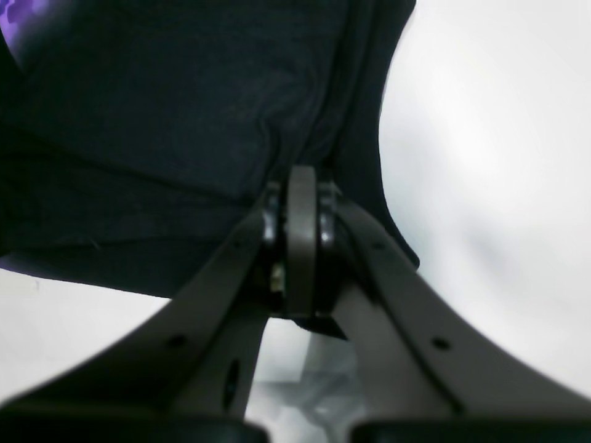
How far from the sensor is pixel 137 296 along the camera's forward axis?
199 millimetres

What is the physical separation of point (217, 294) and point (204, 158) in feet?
0.415

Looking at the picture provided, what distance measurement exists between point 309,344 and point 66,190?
0.544 feet

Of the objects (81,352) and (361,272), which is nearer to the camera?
(361,272)

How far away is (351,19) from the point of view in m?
0.168

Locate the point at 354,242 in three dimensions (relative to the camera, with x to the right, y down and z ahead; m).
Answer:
(0.015, 0.006, 0.087)

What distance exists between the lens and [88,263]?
0.199 meters

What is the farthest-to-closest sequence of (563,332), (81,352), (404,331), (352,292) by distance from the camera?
1. (81,352)
2. (563,332)
3. (352,292)
4. (404,331)

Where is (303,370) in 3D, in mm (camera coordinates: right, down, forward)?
(5, 87, 196)

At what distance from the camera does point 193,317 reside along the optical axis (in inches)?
2.53

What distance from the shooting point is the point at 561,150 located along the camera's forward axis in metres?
0.159

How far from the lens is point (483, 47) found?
16.5 centimetres

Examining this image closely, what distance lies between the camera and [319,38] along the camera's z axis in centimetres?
16.9

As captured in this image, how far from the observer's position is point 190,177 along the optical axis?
0.605 ft

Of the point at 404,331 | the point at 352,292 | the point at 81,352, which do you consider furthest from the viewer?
the point at 81,352

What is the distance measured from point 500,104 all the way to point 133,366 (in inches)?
7.38

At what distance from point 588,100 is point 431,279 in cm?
11.3

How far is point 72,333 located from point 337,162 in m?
0.209

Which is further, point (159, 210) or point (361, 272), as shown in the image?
point (159, 210)

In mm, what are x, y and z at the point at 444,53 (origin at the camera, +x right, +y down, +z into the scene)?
(76, -86, 169)

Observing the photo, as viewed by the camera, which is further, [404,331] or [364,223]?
[364,223]

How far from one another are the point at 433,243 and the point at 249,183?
10.1 centimetres

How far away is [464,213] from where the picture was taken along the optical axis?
0.171 m
